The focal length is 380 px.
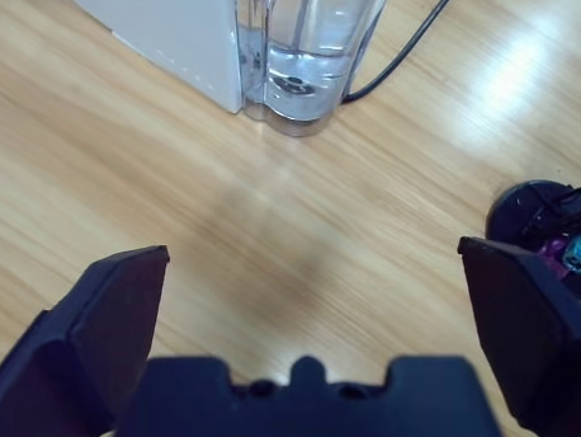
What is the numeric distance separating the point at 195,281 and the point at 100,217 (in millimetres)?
86

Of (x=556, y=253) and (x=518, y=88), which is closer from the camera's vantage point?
(x=556, y=253)

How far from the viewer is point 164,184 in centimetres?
30.7

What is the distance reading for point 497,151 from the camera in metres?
0.345

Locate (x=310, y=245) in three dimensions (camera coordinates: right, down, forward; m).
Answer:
(0.016, 0.022, 0.301)

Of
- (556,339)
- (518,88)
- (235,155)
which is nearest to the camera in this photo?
(556,339)

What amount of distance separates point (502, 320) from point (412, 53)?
33.1 cm

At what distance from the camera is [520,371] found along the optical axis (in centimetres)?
8.4

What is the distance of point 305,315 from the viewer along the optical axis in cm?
28.3

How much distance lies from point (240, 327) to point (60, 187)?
0.173 m

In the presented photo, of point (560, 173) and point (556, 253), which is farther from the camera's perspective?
point (560, 173)

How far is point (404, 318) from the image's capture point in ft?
0.949

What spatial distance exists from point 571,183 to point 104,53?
0.425m

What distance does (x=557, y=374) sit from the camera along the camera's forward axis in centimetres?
7.3

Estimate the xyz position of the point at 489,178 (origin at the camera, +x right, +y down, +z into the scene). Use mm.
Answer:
(177, -36, 336)

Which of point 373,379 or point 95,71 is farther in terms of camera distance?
point 95,71

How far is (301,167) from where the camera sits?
1.058 ft

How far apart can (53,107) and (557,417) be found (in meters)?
0.369

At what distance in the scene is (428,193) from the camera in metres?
0.326

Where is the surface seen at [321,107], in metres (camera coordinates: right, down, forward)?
(0.024, -0.083, 0.299)

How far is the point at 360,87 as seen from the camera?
35.1 cm

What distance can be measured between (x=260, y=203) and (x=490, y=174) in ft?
0.677

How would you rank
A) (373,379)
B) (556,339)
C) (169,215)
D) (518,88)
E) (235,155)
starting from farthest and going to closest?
(518,88)
(235,155)
(169,215)
(373,379)
(556,339)
